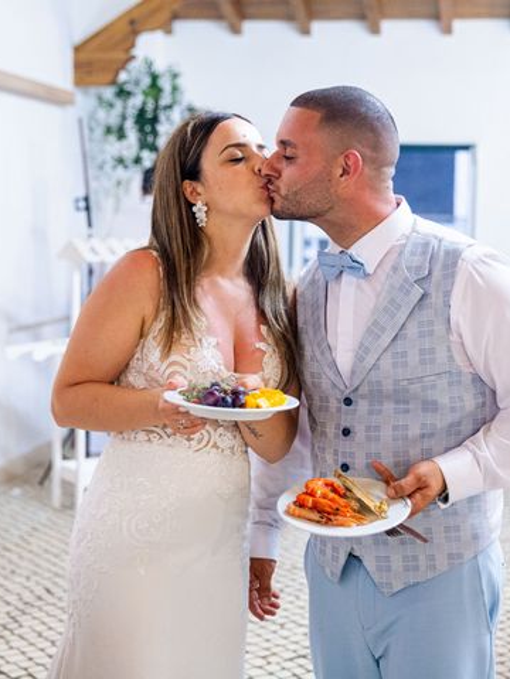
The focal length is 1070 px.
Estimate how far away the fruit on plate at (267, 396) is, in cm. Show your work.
Opposite edges: (244, 399), (286, 396)
Actual size ≈ 7.5 cm
Size in the image = √((286 - 244)² + (399 - 396)²) = 42 px
Depth = focal length · actual size / size in the image = 1070 · 7.5 / 42 = 191.1 cm
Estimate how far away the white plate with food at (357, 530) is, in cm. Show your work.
Opposite edges: (285, 521), (407, 500)
Actual size ≈ 21.3 cm
Size in the image = √((407 - 285)² + (521 - 500)²) = 124 px
Depth = focal length · actual size / size in the image = 1070 · 21.3 / 124 = 183.8 cm
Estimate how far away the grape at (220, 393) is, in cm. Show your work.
Opposite edges: (180, 391), (247, 395)
Actual size ≈ 12.2 cm
Size in the image = √((247 - 180)² + (395 - 391)²) = 67 px
Depth = focal length · actual size / size in the image = 1070 · 12.2 / 67 = 194.8 cm
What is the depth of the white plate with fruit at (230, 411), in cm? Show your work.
Opposite edges: (165, 400), (298, 399)
Actual size ≈ 23.7 cm
Size in the image = √((298 - 165)² + (400 - 399)²) = 133 px
Depth = focal length · actual size / size in the image = 1070 · 23.7 / 133 = 190.7 cm
